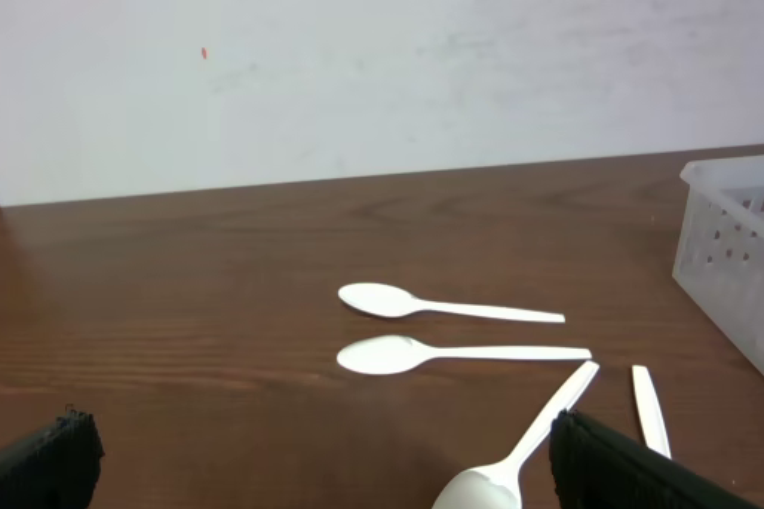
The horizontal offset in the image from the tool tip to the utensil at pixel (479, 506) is 8 centimetres to the right.
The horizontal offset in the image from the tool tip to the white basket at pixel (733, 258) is 26 centimetres to the right.
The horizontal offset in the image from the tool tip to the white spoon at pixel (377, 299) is 5 centimetres to the right.
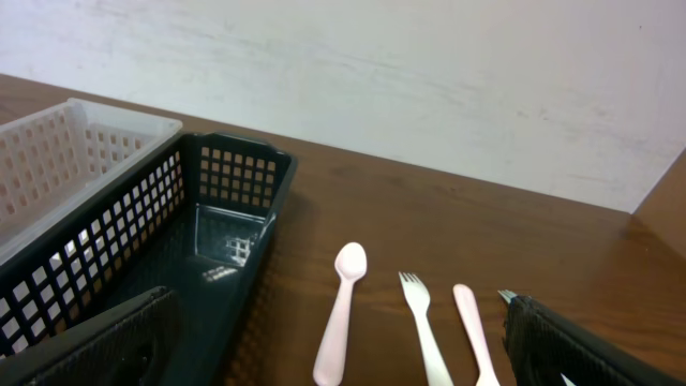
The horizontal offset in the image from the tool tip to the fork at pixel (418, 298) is 8 centimetres to the right.
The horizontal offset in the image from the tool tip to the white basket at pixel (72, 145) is 28 centimetres to the left.
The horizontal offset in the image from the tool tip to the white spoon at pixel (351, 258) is 1 centimetre to the right.
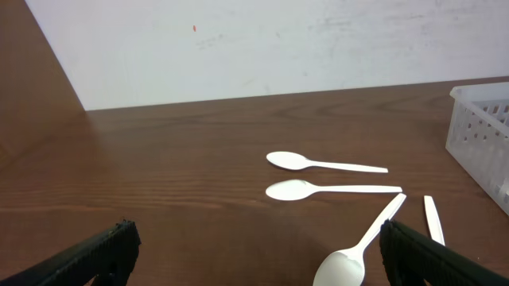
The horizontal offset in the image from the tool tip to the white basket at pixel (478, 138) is 26 centimetres to the right.
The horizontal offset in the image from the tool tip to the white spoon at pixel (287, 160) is 5 centimetres to the right.
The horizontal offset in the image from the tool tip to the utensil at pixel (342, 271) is 8 centimetres to the right.
